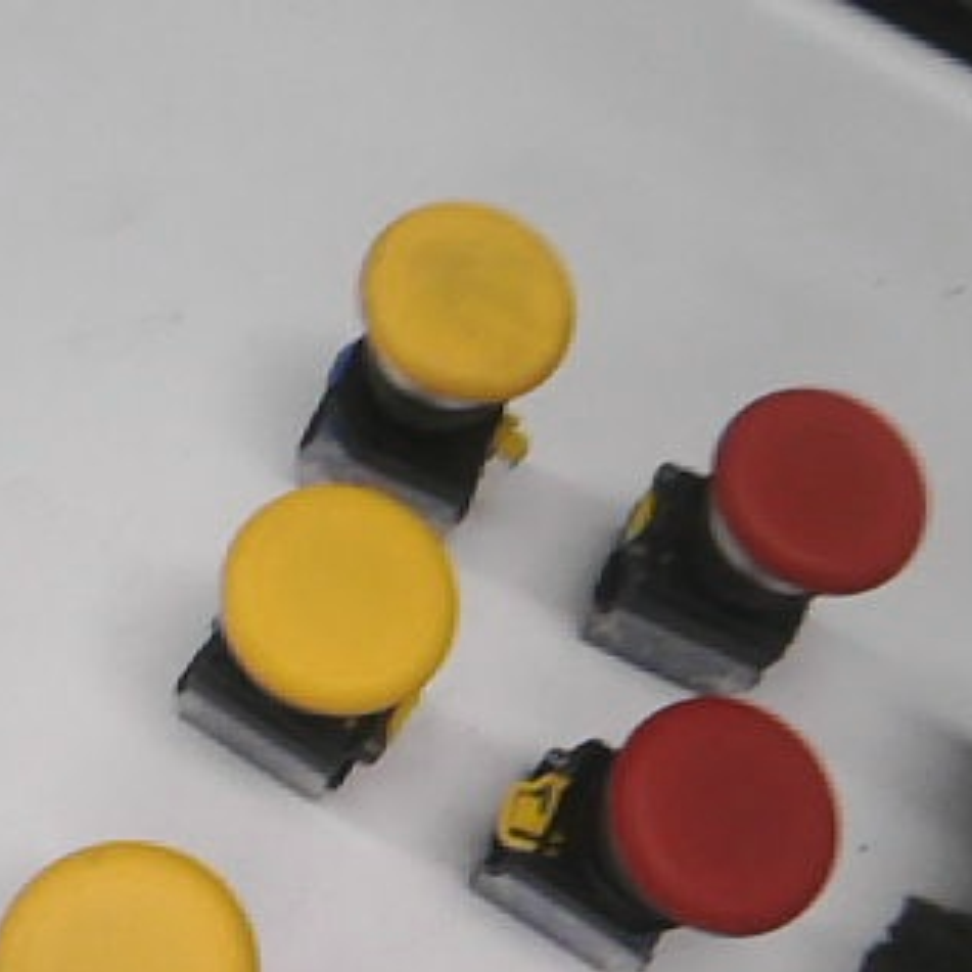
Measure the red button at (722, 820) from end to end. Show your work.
Actual span ≈ 3.7 cm
Endpoints: (722, 697), (722, 933)
Span in pixels = 933 - 697 = 236 px
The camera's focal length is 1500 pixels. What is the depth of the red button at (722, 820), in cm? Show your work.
Depth = focal length * actual span / span in pixels = 1500 * 3.7 / 236 = 23.5 cm
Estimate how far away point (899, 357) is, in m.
0.354
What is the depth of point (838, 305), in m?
0.355
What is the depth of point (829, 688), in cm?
32.7
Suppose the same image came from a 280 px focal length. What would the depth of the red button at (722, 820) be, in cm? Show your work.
Depth = focal length * actual span / span in pixels = 280 * 3.7 / 236 = 4.4 cm
